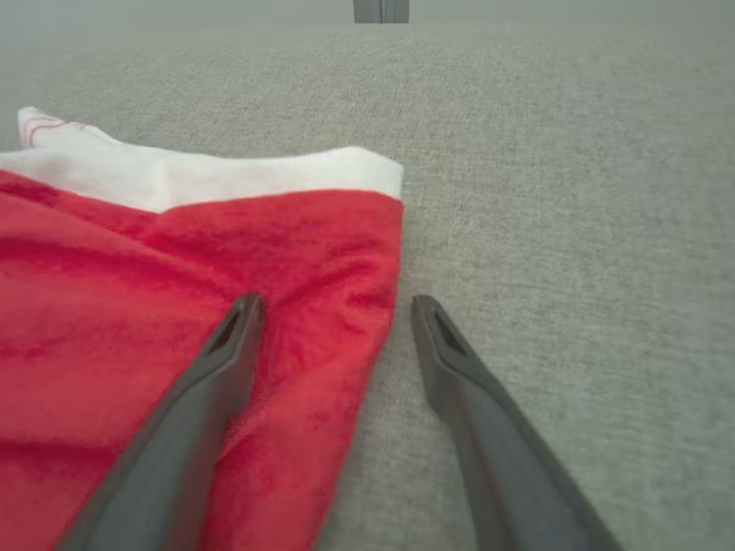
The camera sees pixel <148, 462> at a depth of 5.7 centimeters.
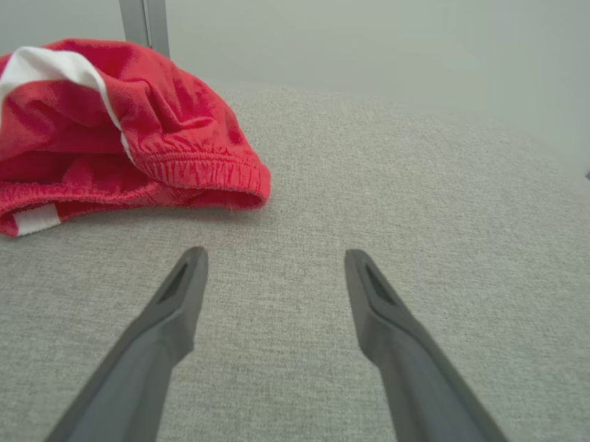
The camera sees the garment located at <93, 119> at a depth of 15.3 centimeters.
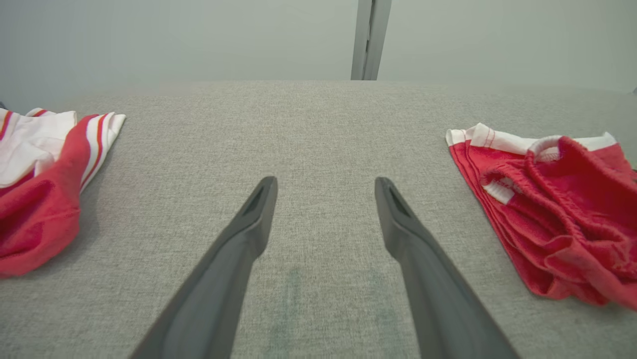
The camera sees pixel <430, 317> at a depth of 5.9 centimeters.
